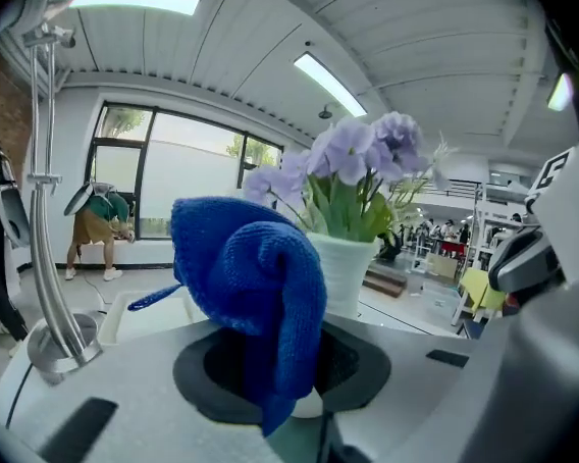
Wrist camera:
What is the direct line distance between point (187, 257) and point (262, 139)? Measure in cm. Format: JSON
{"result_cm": 354.3}

What's the depth of the blue cloth located at (257, 293) in this frame? Measure in cm. Format: JSON
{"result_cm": 6.2}

In this picture, how far from the camera is point (392, 323)? Measure in cm. Format: JSON
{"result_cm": 31.8}

Compute the depth of point (158, 142) in camera coordinates. Measure in cm. Format: JSON
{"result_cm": 177.8}

If I'm looking through this camera, how far away is point (160, 174)? Measure in cm. Format: JSON
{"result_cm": 190.6}

Does point (302, 281) sit beyond the 10cm mark from the camera? Format: JSON
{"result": false}

Find the distance between point (262, 139) and the camera. Measure in cm. Format: JSON
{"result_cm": 296.1}

